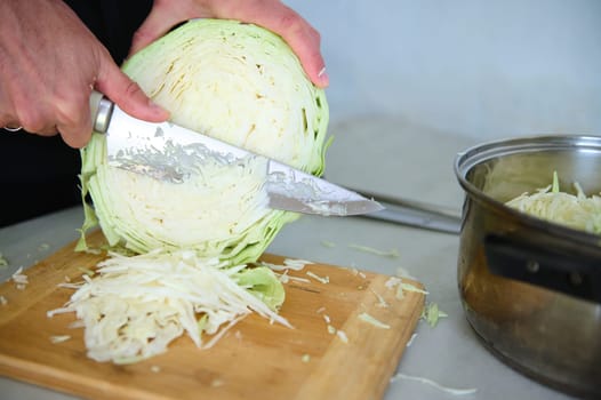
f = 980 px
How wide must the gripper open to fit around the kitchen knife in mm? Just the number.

39

